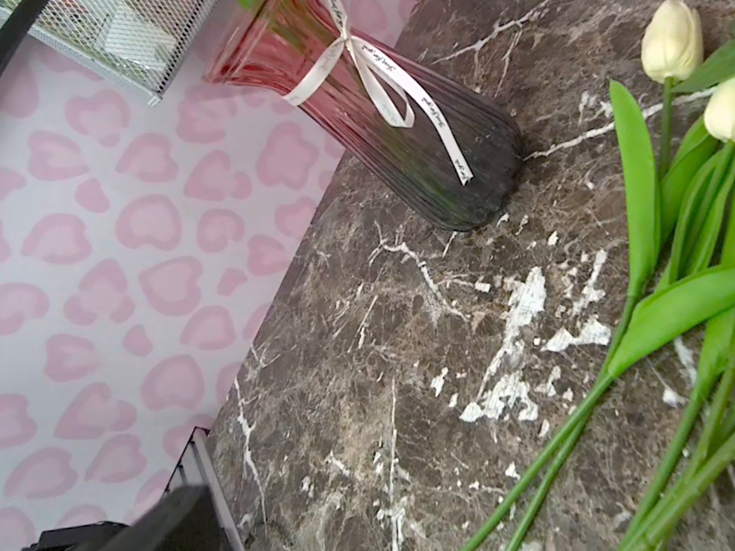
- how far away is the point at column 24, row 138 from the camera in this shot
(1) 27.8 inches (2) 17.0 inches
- 1
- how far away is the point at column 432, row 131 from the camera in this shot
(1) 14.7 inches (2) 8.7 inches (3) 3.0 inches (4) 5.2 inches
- 1
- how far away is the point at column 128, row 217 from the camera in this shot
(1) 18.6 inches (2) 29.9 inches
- 2
